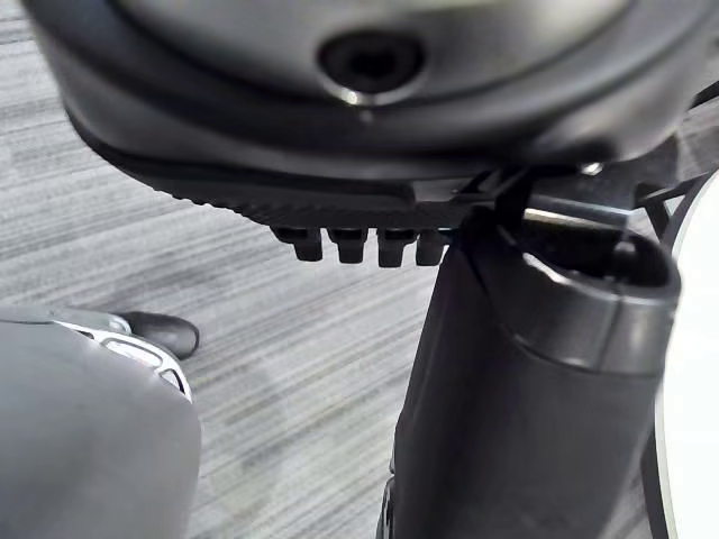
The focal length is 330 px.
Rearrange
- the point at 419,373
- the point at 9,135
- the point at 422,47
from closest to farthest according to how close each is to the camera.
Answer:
the point at 422,47 < the point at 419,373 < the point at 9,135

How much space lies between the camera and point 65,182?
481 mm

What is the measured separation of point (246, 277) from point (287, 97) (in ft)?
1.779

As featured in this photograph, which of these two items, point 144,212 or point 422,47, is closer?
point 422,47

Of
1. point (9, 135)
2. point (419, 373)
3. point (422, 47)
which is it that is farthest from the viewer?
point (9, 135)

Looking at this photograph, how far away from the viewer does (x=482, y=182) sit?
0.179 ft

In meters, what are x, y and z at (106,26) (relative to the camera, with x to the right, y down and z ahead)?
(-0.032, -0.031, 0.038)

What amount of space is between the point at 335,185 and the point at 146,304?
1.837ft

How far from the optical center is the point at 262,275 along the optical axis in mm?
557

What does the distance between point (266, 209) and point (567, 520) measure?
7.7 cm

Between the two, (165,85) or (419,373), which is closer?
(165,85)

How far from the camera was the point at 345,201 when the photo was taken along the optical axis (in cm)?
6.2

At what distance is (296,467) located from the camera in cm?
56.3

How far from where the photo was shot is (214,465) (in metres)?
0.523

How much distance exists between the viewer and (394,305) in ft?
2.077

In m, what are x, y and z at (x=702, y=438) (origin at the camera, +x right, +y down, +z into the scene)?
(0.363, 0.164, 0.362)

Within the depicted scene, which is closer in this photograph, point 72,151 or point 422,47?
point 422,47

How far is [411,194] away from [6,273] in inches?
25.57

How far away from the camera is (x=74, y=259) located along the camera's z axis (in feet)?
1.572

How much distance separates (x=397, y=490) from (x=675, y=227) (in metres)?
0.461

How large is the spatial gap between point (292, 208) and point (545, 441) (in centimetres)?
6.4

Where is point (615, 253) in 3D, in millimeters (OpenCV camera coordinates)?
(36, -5, 50)

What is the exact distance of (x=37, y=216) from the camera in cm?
46.9
